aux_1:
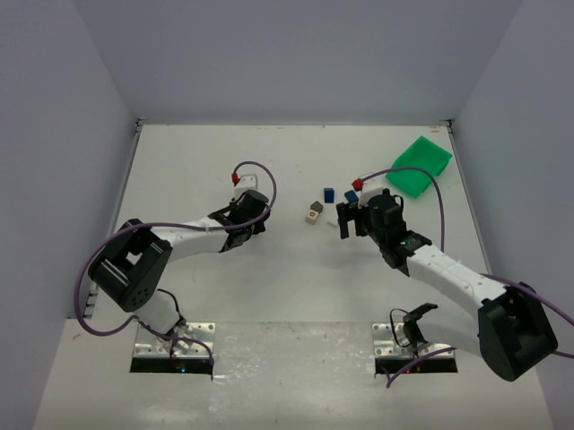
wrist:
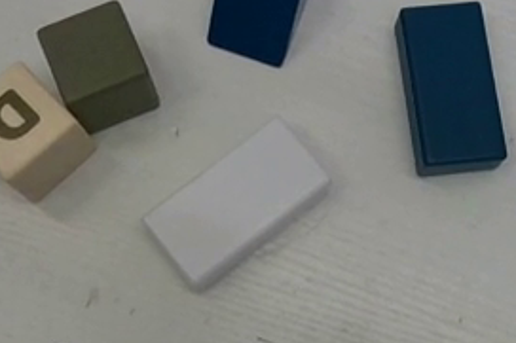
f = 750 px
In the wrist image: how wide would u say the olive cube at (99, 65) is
0.028m
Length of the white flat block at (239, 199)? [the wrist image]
0.059m
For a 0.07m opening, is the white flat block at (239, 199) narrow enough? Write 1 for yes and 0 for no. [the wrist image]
1
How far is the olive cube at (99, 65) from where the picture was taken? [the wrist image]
0.238m
